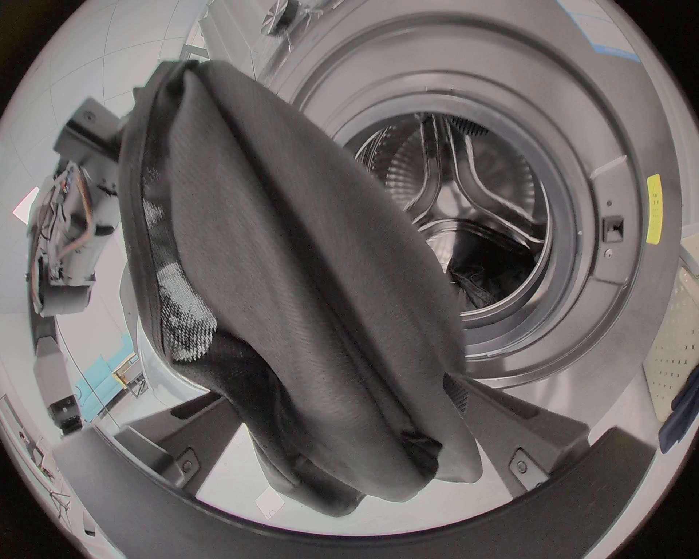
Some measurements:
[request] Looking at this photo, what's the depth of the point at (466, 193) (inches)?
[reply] It's about 13.3in away.
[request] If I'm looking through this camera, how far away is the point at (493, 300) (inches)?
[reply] Close to 11.6in.
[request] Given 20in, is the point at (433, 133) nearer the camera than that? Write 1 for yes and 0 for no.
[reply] 1
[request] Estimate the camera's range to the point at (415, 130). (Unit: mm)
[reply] Roughly 351mm from the viewpoint.
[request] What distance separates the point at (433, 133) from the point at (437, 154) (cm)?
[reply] Around 5.0cm, point to point.
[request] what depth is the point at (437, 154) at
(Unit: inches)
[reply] Close to 13.3in.
